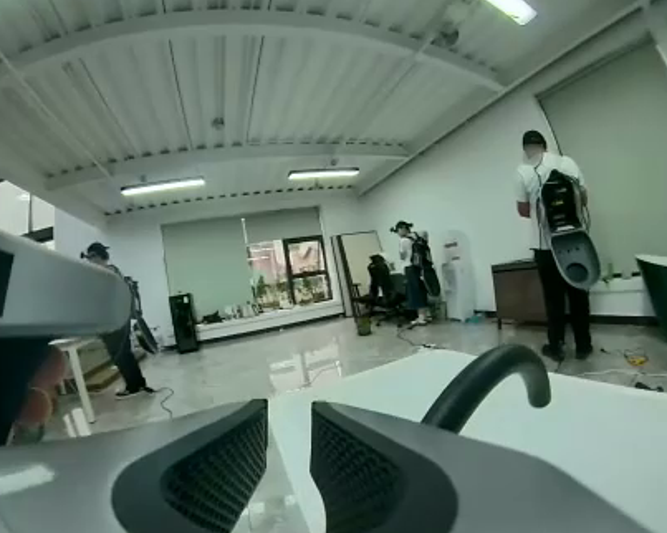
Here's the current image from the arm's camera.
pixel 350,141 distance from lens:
3.386 m
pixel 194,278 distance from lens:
3.848 m
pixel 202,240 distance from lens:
3.943 m
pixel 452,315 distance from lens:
3.369 m
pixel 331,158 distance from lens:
3.610 m
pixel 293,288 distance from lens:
4.337 m
